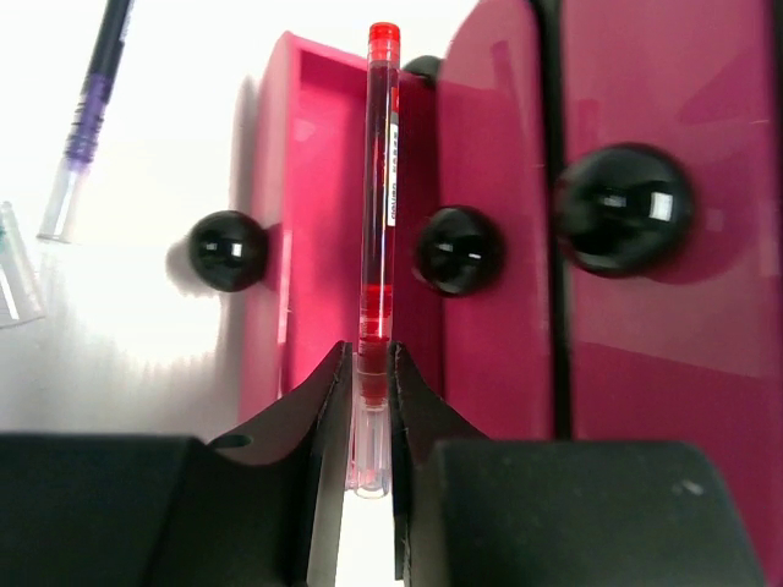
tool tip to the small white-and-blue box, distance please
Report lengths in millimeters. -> No small white-and-blue box in this image.
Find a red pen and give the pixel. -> [381, 184]
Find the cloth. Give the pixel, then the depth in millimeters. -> Not found.
